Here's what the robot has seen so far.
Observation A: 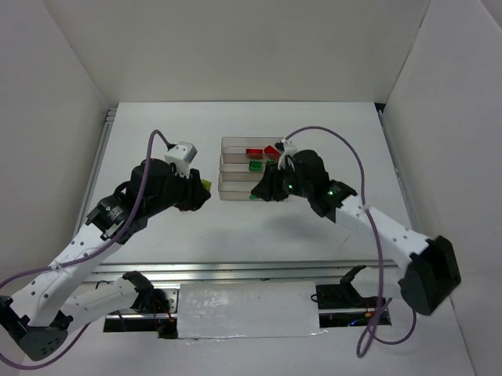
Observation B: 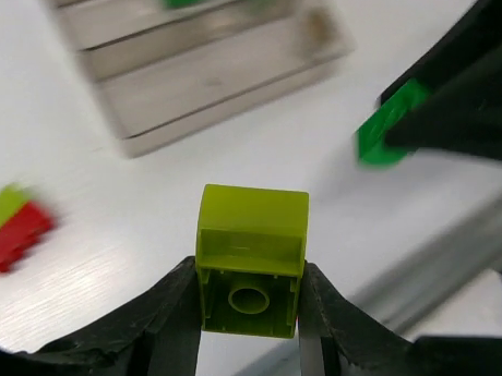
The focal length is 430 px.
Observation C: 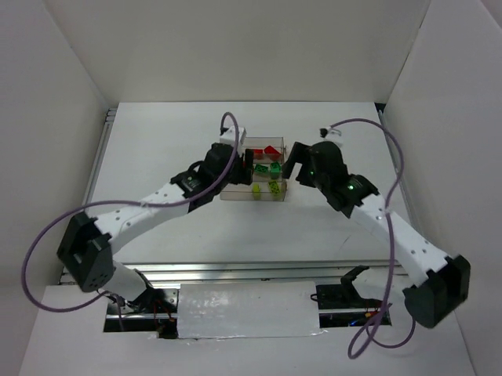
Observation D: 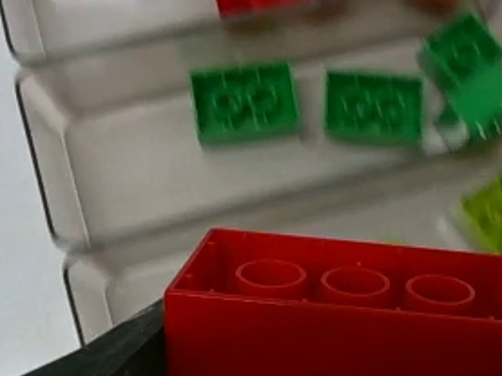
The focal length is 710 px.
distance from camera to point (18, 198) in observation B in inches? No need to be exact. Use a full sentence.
The distance between the lens and point (18, 198) in observation B is 13 inches.
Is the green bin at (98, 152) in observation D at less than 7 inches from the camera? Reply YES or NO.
NO
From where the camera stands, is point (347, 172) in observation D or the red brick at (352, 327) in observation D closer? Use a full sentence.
Weighing point (347, 172) in observation D against the red brick at (352, 327) in observation D for camera distance, the nearer is the red brick at (352, 327) in observation D.
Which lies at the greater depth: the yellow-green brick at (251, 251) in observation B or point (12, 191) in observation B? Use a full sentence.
Between the yellow-green brick at (251, 251) in observation B and point (12, 191) in observation B, the greater distance from the camera belongs to point (12, 191) in observation B.
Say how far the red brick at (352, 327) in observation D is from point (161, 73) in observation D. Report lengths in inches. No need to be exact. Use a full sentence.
Going straight from the red brick at (352, 327) in observation D to point (161, 73) in observation D covers 10 inches.
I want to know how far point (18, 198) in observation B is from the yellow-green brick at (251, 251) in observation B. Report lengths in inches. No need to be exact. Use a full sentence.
As the crow flies, point (18, 198) in observation B to the yellow-green brick at (251, 251) in observation B is 11 inches.
